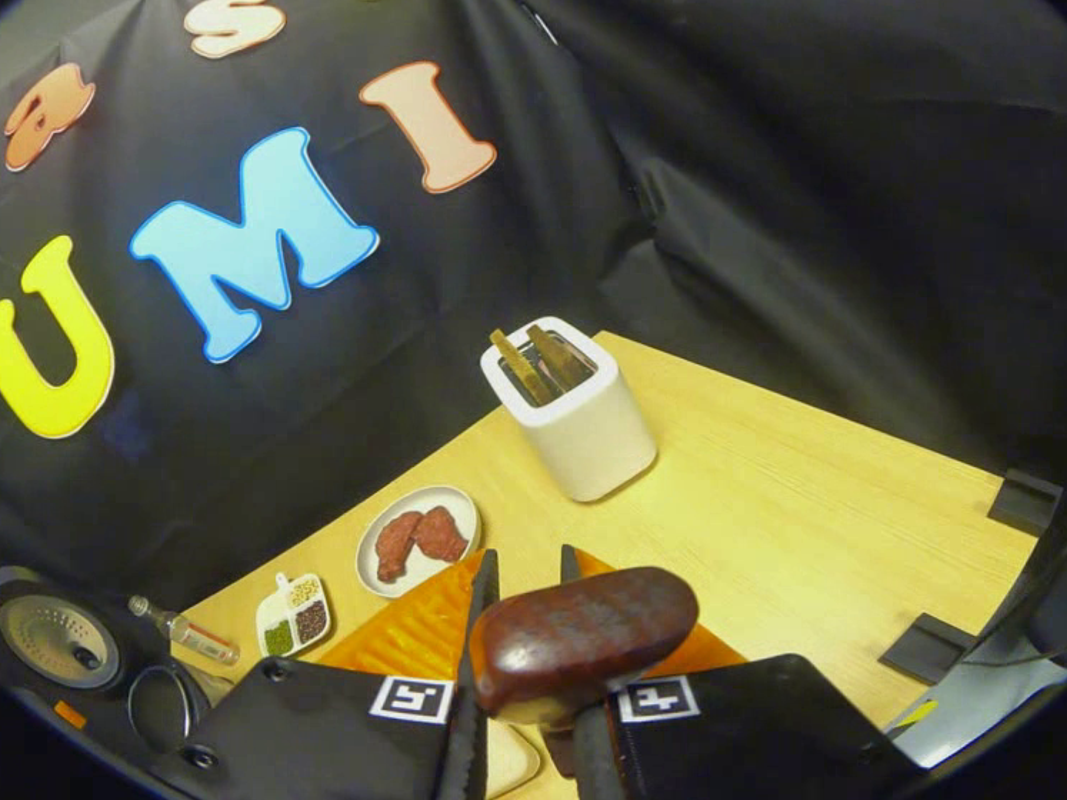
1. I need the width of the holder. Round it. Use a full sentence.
The real-world width of the holder is close to 12 centimetres.
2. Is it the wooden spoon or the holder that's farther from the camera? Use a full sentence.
Between the wooden spoon and the holder, the more distant from the lens is the holder.
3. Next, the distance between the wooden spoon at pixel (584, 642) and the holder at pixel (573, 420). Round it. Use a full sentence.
The holder lies at a distance from the wooden spoon of about 40 centimetres.
